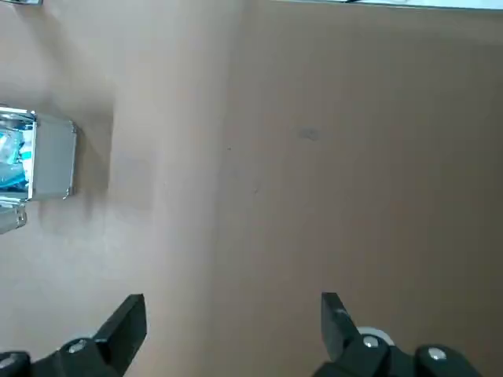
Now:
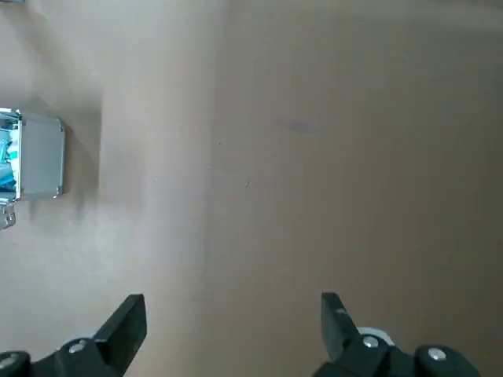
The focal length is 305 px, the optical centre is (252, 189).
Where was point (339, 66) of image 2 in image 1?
[349, 75]
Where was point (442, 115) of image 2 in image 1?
[449, 126]
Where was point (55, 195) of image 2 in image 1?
[65, 196]
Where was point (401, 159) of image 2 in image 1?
[408, 168]
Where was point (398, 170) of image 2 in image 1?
[405, 178]
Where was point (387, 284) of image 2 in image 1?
[391, 291]
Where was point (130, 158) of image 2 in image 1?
[140, 160]
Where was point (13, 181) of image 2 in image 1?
[25, 181]
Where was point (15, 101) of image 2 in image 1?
[26, 102]
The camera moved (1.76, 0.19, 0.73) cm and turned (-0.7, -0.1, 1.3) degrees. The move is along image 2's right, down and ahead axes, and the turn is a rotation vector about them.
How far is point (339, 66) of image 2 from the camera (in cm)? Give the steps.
Same point in image 1: (349, 75)
Lens distortion: small
With the camera's turn undone = (349, 75) rotated by (0.7, 0.1, -1.3) degrees = (347, 68)
Parallax in x = 347 - 339 = 8 px, too small to triangulate
Depth ≈ 58.8 cm
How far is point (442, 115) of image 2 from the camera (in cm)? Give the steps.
Same point in image 1: (449, 126)
Lens distortion: small
With the camera's turn undone = (449, 126) rotated by (0.7, 0.1, -1.3) degrees = (449, 118)
Parallax in x = 449 - 442 = 7 px, too small to triangulate
Depth ≈ 58.1 cm
